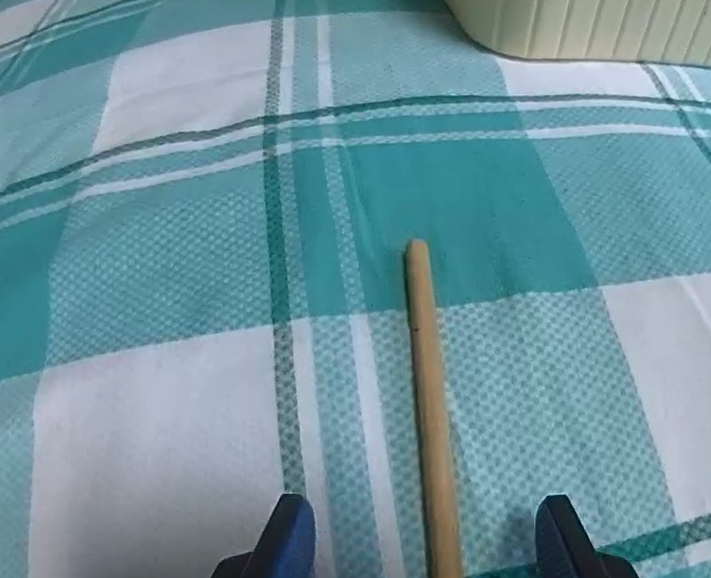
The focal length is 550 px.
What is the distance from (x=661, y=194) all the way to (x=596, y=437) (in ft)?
0.325

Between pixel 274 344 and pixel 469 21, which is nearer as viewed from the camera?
pixel 274 344

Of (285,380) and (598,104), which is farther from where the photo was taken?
(598,104)

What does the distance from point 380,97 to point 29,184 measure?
0.147 meters

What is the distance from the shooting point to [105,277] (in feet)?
0.548

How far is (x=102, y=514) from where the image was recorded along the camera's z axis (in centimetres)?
12.4

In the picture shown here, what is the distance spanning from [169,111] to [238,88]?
0.030 metres

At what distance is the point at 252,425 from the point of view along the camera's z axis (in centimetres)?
13.6

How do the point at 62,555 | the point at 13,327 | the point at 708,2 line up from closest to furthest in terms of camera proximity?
the point at 62,555, the point at 13,327, the point at 708,2

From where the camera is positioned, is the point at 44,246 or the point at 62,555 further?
the point at 44,246

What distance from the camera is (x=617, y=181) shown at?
0.179 m

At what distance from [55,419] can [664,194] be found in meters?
0.212

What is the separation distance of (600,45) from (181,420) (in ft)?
0.745

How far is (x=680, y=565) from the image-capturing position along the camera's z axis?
4.16 inches

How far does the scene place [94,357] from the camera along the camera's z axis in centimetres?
15.1

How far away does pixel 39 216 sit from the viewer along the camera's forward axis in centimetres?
18.8

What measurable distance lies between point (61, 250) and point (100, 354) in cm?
5.1

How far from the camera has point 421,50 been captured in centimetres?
22.8

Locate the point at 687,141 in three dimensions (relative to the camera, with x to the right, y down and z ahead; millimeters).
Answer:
(133, -65, 192)

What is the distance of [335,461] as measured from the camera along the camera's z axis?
129mm

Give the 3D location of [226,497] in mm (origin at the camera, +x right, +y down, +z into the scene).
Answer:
(-32, 49, 126)

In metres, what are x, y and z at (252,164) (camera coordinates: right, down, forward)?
(-0.037, -0.045, 0.191)

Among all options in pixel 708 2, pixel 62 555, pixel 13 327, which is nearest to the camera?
pixel 62 555
